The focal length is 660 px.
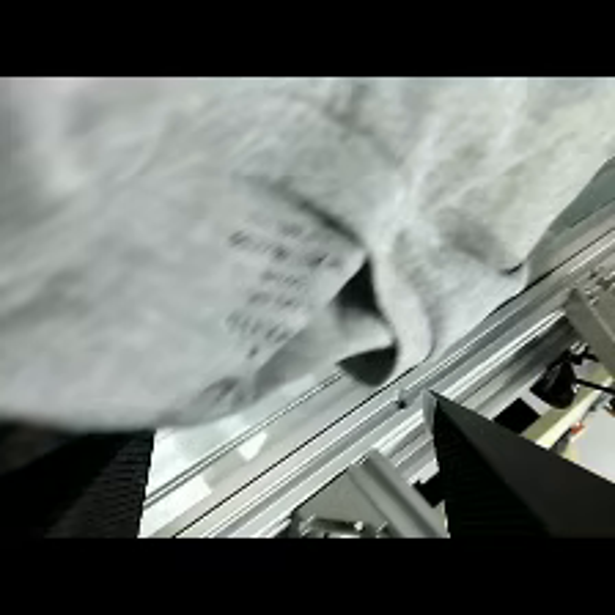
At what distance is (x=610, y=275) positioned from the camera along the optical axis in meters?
0.416

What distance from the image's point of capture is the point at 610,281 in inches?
16.46

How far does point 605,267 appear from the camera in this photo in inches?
16.05

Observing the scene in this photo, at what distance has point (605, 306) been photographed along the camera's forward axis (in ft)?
1.355

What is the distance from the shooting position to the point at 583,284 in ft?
1.315

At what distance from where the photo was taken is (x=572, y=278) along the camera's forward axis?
387mm

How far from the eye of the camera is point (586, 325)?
1.366ft

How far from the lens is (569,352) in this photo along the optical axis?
21.11 inches

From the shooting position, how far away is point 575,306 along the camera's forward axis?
0.411 meters
